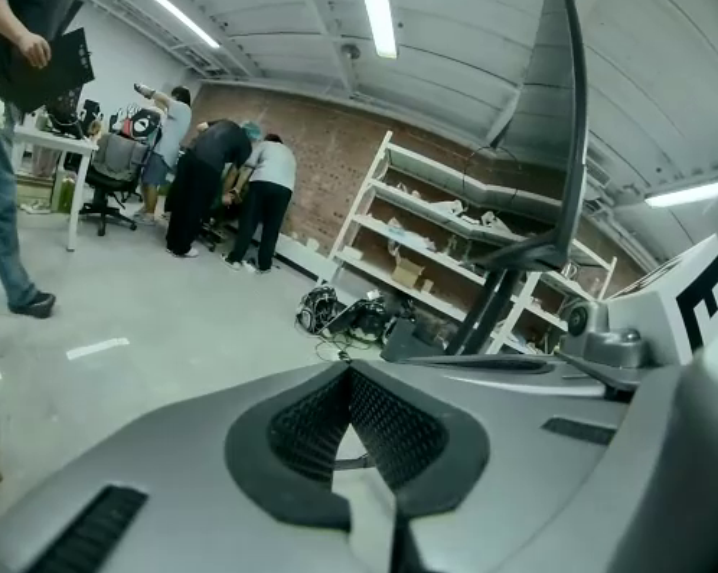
which is deeper the stand at (x=509, y=282) or the surface at (x=270, y=189)
The surface at (x=270, y=189)
Which is further off, the surface at (x=328, y=170) or the surface at (x=242, y=311)?
The surface at (x=328, y=170)
What's the distance to the surface at (x=446, y=268) from the camera position? Answer in feet.
9.0 ft
